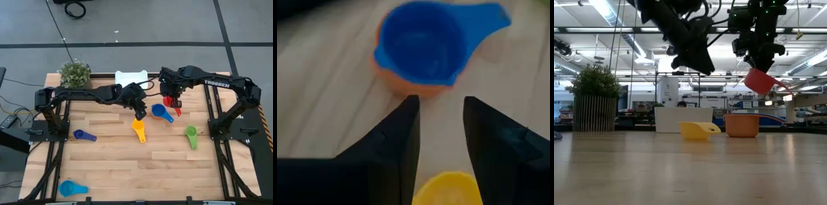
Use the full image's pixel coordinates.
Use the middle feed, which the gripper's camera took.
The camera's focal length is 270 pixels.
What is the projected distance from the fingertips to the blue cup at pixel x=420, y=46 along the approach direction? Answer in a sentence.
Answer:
The blue cup at pixel x=420, y=46 lies ahead of the gripper tips, along the gripper axis, by 15.9 cm.
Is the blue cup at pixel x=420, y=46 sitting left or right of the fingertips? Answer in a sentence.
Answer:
The blue cup at pixel x=420, y=46 is positioned to the gripper's left.
